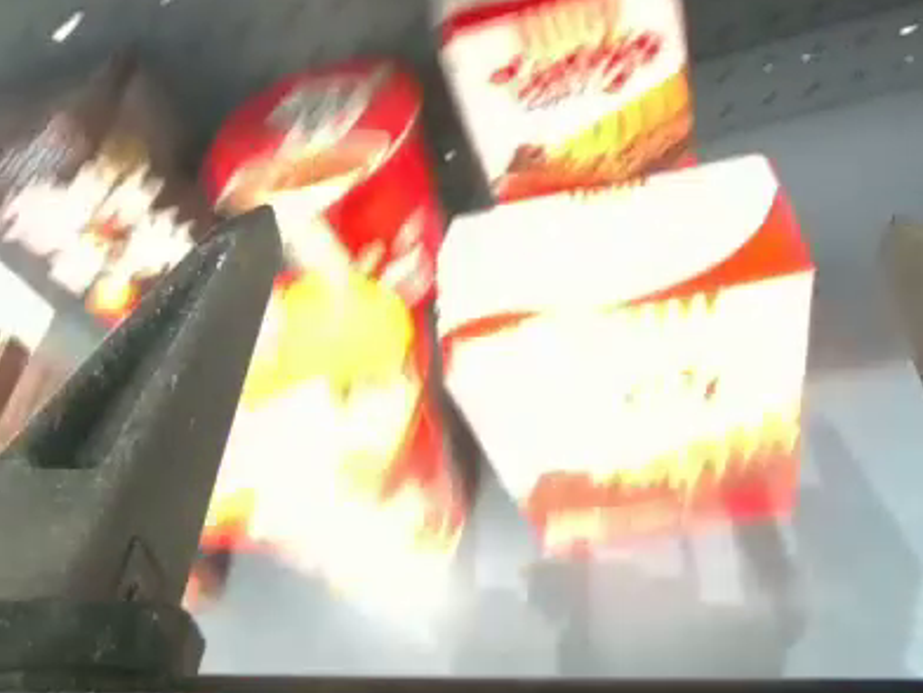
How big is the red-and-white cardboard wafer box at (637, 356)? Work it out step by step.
True size ≈ 9.9 cm
Edges: (450, 388), (805, 328)
Size in pixels = sqrt((805 - 450)^2 + (388 - 328)^2) = 360 px
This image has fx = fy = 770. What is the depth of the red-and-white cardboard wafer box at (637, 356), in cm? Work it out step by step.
Depth = focal length * true size / size in pixels = 770 * 9.9 / 360 = 21.2 cm
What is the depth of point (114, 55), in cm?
35.9
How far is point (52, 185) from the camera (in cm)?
34.7
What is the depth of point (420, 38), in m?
0.379
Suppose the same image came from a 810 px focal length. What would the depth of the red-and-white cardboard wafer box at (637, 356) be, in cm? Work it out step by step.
Depth = focal length * true size / size in pixels = 810 * 9.9 / 360 = 22.3 cm
